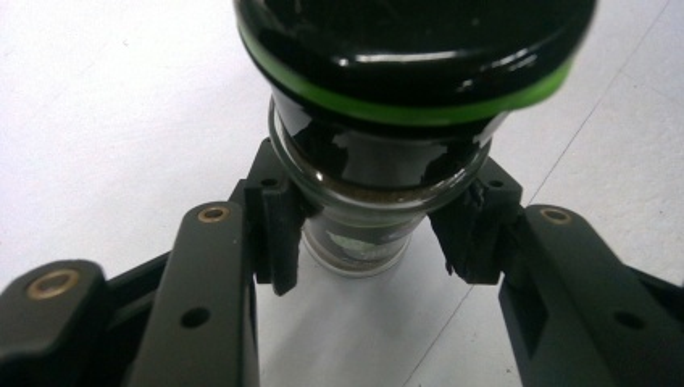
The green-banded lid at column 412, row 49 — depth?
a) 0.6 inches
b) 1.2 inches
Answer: b
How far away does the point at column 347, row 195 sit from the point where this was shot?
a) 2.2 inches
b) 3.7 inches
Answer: a
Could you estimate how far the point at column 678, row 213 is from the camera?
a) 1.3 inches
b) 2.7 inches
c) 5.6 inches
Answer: c
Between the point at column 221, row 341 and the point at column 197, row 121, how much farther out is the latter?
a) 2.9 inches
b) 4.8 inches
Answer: b
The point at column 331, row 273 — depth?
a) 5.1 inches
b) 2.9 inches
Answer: a
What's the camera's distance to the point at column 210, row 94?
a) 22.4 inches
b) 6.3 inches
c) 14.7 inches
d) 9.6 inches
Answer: b
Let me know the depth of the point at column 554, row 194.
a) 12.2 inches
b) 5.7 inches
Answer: b
